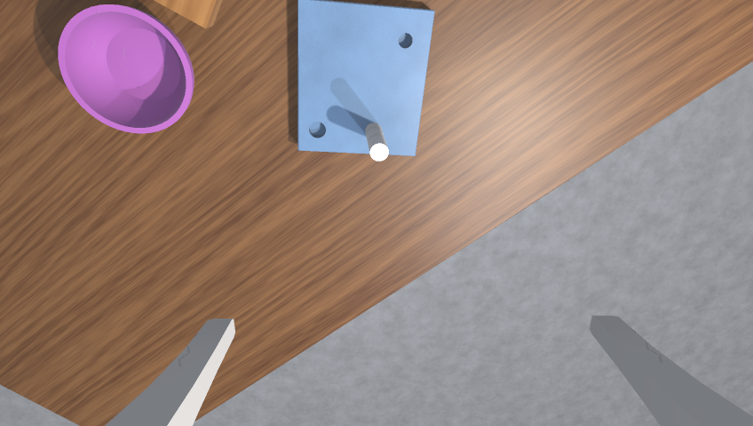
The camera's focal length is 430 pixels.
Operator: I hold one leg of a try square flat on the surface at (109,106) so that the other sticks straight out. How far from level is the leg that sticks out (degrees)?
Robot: 20
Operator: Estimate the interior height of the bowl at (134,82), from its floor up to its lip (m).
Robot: 0.03
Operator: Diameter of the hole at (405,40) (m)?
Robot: 0.01
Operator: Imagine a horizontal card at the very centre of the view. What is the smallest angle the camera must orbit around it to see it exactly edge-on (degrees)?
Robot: 61
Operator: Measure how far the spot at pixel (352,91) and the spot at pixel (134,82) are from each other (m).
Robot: 0.17
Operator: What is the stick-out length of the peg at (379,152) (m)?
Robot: 0.05
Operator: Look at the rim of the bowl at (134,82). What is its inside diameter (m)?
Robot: 0.08
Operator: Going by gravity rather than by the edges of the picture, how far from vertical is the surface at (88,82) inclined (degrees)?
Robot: 21
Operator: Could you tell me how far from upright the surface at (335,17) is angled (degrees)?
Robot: 90
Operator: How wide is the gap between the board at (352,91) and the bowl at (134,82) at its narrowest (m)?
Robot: 0.08
